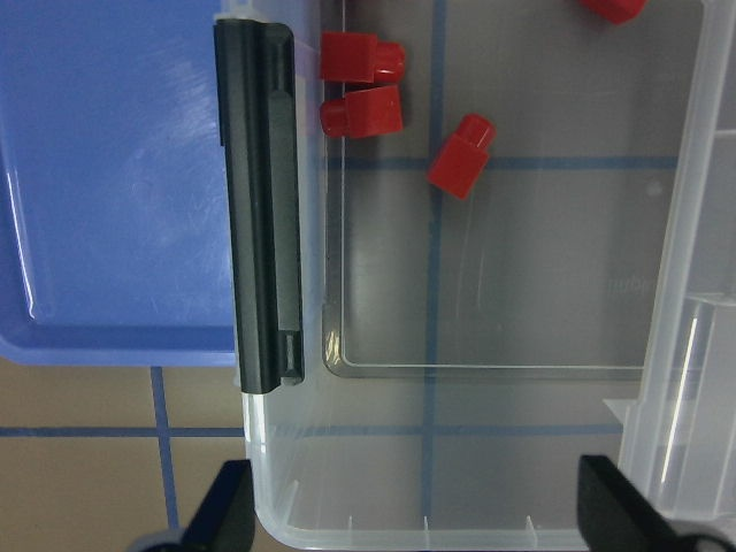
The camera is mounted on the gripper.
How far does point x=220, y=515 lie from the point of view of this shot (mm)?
117 millimeters

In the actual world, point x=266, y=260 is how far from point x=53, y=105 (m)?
0.26 meters

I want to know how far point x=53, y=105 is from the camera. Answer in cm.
40 centimeters

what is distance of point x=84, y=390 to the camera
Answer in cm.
47 centimeters

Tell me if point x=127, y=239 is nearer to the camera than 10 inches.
no

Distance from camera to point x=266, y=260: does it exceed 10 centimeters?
yes

